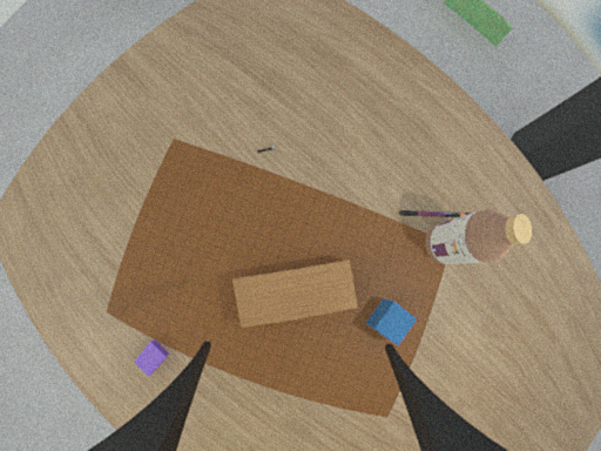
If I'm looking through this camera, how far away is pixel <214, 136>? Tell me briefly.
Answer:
Somewhere near 38.6 centimeters.
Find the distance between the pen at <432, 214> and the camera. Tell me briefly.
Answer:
38.3 centimeters.
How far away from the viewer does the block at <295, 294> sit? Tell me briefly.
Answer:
I'd say 32.6 centimeters.
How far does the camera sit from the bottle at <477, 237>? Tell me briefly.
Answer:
The camera is 26.7 centimeters from the bottle at <477, 237>.
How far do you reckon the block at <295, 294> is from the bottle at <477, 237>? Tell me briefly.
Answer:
About 21.5 centimeters apart.
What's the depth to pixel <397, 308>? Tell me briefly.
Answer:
Roughly 32.7 centimeters.
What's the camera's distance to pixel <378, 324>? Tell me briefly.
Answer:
32.3 centimeters or so.
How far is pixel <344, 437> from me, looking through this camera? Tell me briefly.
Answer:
It's about 33.5 centimeters away.
